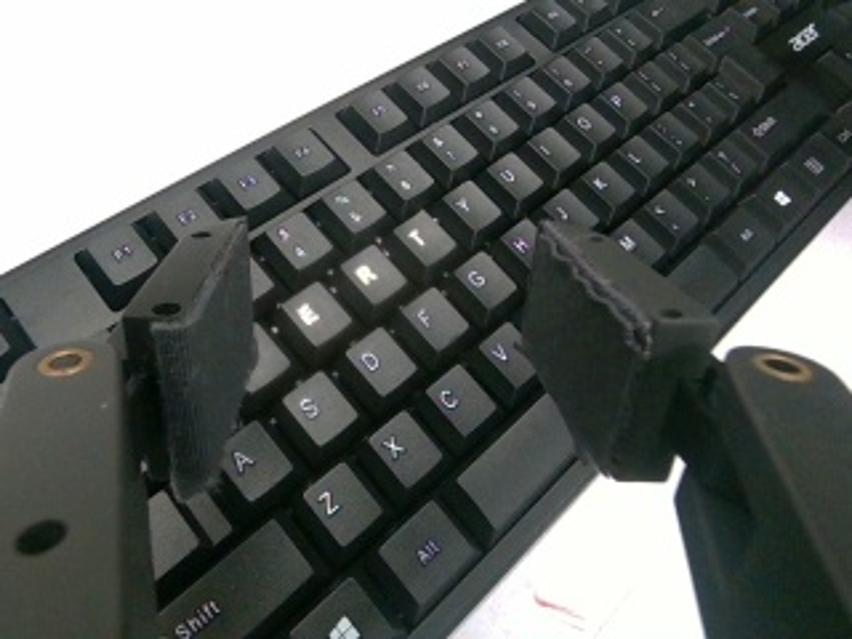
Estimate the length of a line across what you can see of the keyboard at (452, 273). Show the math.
Physical size ≈ 13.0 cm
Edges: (355, 90), (571, 497)
Size in pixels = √((571 − 355)² + (497 − 90)²) = 461 px
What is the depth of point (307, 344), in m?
0.138
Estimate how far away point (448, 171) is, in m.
0.167
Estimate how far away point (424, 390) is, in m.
0.142
